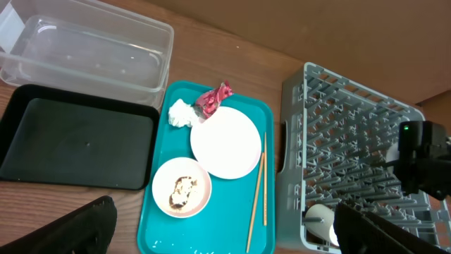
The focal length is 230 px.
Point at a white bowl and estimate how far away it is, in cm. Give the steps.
Pixel: (180, 166)
Opposite edges: (160, 167), (202, 209)
Span in the image = √((202 − 160)² + (209 − 167)²) = 59 px
True span ≈ 12.2 cm
Distance = focal length × true span ÷ span in the image = 230 × 12.2 ÷ 59 = 47.6 cm
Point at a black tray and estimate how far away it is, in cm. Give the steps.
Pixel: (77, 137)
Opposite edges: (74, 184), (81, 93)
Span in the image = √((81 − 74)² + (184 − 93)²) = 91 px
True span ≈ 18.5 cm
Distance = focal length × true span ÷ span in the image = 230 × 18.5 ÷ 91 = 46.8 cm
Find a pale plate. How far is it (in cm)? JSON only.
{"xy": [226, 141], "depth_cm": 58.6}
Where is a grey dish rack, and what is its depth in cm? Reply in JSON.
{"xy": [342, 118], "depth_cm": 72.8}
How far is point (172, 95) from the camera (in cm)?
57.9
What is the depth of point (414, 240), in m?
0.062
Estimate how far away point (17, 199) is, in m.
0.401
